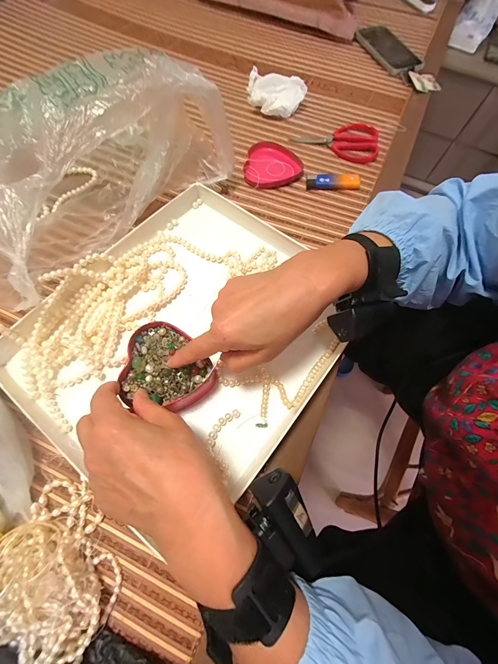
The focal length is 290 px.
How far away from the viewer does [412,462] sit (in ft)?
1.87

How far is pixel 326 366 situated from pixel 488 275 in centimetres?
17.4

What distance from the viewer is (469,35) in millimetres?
786

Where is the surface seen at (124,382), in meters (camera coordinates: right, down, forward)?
(-0.122, 0.049, 0.281)

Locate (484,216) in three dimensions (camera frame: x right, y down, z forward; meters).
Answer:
(0.213, -0.105, 0.263)

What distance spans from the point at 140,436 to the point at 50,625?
0.16m

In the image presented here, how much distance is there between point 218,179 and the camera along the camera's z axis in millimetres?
411

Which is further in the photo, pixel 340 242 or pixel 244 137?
pixel 244 137

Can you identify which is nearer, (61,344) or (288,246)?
(61,344)

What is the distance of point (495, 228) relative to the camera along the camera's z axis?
0.25 m

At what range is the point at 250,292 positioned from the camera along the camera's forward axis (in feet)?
0.80

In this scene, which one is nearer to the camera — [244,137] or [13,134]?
[13,134]

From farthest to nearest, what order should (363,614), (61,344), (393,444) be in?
(393,444) > (61,344) > (363,614)

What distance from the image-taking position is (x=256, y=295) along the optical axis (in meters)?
0.24

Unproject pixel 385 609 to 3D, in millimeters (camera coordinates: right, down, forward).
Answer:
(101, 206, 216)

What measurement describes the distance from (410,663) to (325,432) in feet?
1.94

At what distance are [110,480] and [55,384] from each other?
17.4 centimetres

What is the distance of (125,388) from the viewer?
0.28 meters

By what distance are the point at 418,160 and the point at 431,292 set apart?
99.9 centimetres

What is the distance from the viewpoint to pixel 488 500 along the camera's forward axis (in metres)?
0.26

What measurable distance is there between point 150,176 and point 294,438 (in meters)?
0.39

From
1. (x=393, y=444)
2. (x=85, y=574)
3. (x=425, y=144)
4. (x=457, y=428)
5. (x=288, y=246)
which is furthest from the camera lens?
(x=425, y=144)

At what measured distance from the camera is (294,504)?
0.21m
